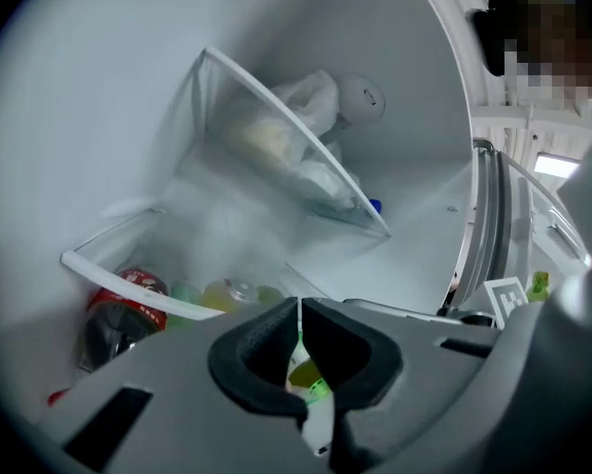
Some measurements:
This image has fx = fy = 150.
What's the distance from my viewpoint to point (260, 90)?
0.113 meters
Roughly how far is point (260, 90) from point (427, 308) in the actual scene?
0.394 meters
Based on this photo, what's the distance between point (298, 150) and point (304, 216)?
0.283 meters
